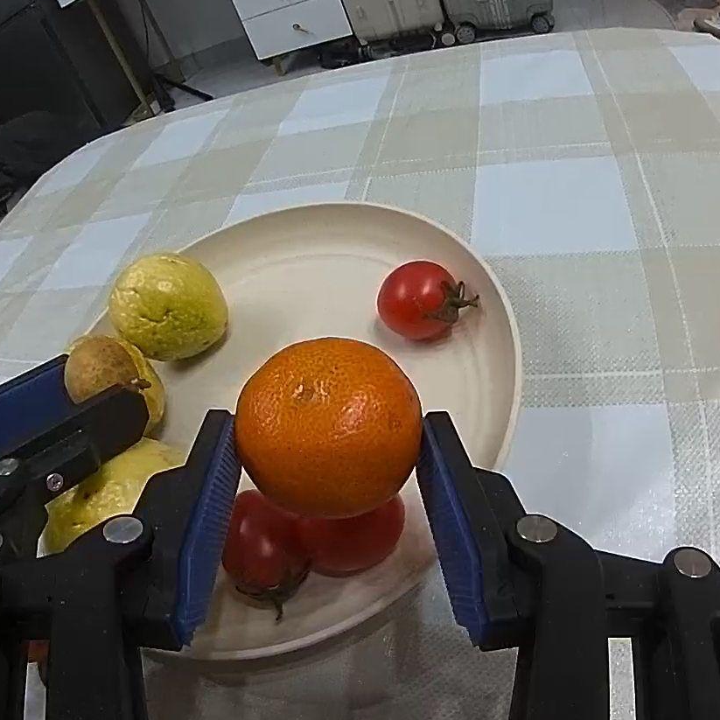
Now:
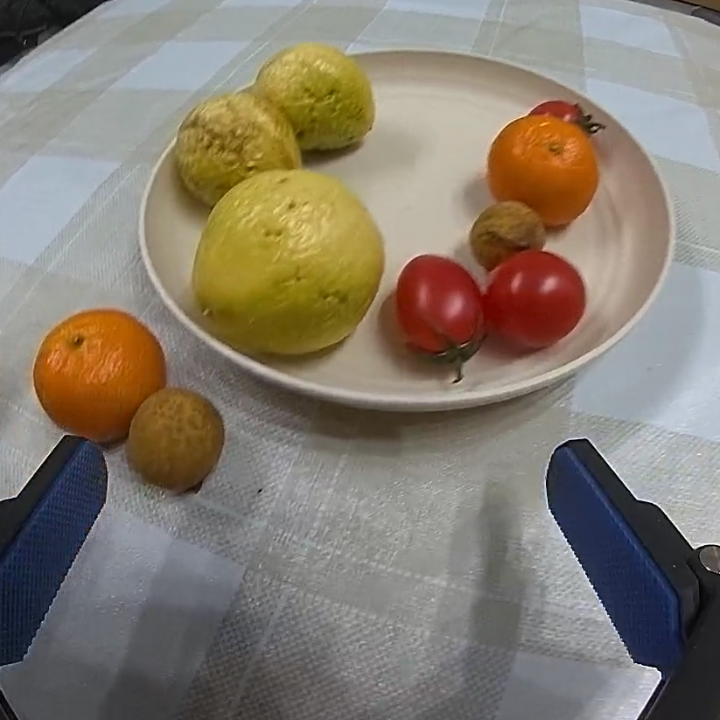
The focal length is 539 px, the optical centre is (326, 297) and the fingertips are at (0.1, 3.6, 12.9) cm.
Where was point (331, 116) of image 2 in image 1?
[174, 334]
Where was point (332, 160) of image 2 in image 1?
[198, 364]
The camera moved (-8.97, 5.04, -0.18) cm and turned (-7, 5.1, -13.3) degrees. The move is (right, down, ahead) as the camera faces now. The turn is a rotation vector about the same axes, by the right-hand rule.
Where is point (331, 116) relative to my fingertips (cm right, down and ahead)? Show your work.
Same point in image 1: (174, 334)
Lens distortion: small
With the camera's turn undone = (174, 334) rotated by (7, -5.1, 13.3) degrees = (124, 226)
Parallax in x = 124 − 331 = -207 px
Pixels from centre = 124 − 326 = -202 px
Depth = (focal length × move right − pixels from centre × move ahead) / parallax = (539 × (-8.97) − (-202) × (-0.18)) / (-207) = (-4834.83 − 36.36) / (-207) = -4871.19 / (-207) = 23.5 cm
Right of the camera ≈ 0.2 cm
Down from the camera ≈ -8.2 cm
From the fingertips = (right, down, depth) − fingertips = (0.2, -8.2, 23.5) − (0.1, 3.6, 12.9) = (0.1, -11.8, 10.6) cm
Between the fingers? no
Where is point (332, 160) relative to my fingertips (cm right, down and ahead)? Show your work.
Same point in image 1: (198, 364)
Lens distortion: small
With the camera's turn undone = (198, 364) rotated by (7, -5.1, 13.3) degrees = (142, 262)
Parallax in x = 142 − 332 = -190 px
Pixels from centre = 142 − 326 = -184 px
Depth = (focal length × move right − pixels from centre × move ahead) / parallax = (539 × (-8.97) − (-184) × (-0.18)) / (-190) = (-4834.83 − 33.12) / (-190) = -4867.95 / (-190) = 25.6 cm
Right of the camera ≈ 0.3 cm
Down from the camera ≈ -6.7 cm
From the fingertips = (right, down, depth) − fingertips = (0.3, -6.7, 25.6) − (0.1, 3.6, 12.9) = (0.2, -10.3, 12.7) cm
Between the fingers? no
